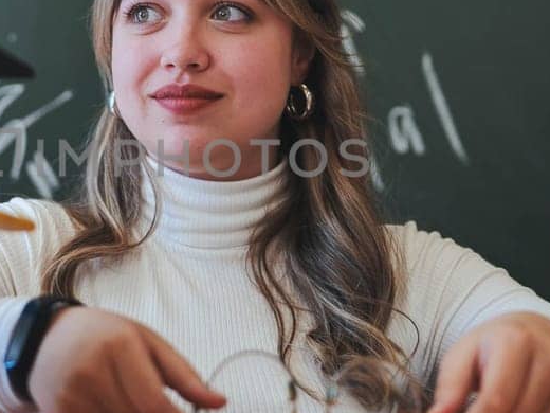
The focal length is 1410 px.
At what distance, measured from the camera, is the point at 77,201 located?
2.09 metres

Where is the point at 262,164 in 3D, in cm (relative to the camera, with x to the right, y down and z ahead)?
(-2, -6, 201)

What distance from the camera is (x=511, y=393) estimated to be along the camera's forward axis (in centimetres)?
97

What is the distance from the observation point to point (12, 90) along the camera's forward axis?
2.26 meters

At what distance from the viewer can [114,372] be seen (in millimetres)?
889

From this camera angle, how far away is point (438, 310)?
6.37 feet

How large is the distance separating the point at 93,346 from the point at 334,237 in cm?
107

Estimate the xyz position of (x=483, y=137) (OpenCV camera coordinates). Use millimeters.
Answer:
(334, -113, 2321)

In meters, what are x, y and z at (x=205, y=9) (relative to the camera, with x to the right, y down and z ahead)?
(-0.09, -0.27, 1.91)

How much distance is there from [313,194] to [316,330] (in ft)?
0.70

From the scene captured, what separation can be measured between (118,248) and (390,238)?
15.2 inches

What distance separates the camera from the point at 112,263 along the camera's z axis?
1.93m

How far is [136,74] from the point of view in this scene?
1883mm

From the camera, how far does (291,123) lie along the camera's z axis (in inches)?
81.4

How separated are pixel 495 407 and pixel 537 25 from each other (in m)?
1.47

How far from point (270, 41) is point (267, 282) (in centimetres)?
33

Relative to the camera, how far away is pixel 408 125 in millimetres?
2309
